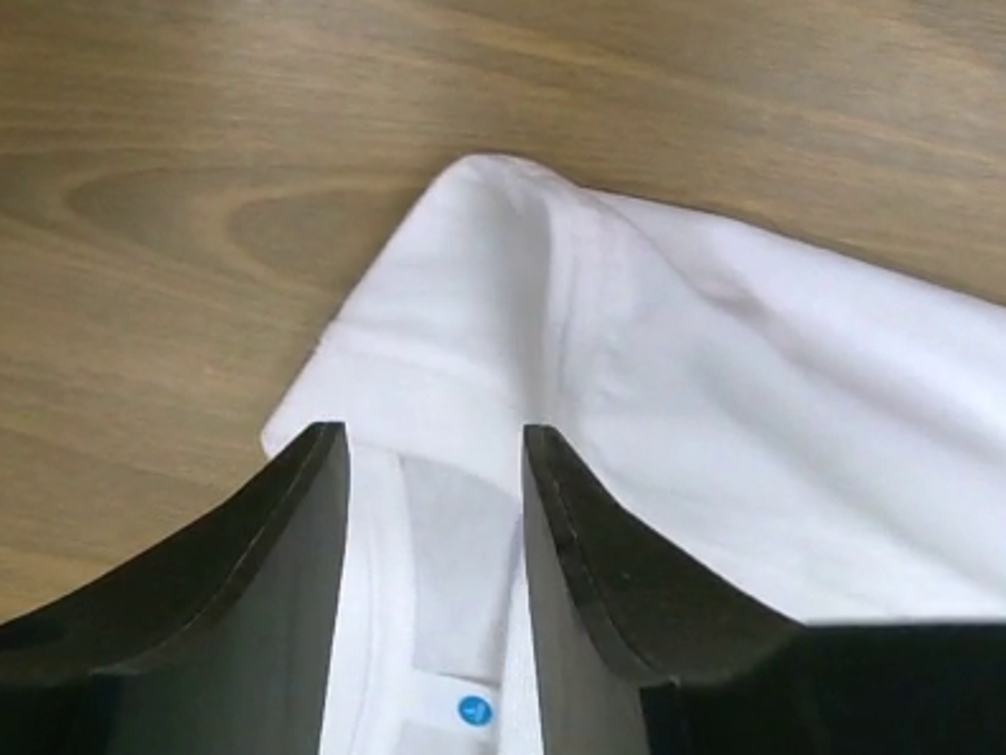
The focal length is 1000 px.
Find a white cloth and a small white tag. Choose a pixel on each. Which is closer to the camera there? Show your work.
White cloth: at (870, 443), depth ≈ 22.4 cm
Small white tag: at (458, 705), depth ≈ 24.8 cm
Comparison: 22.4 < 24.8
Answer: white cloth
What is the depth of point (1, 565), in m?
0.243
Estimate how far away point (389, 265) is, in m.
0.217
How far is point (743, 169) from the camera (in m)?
0.212
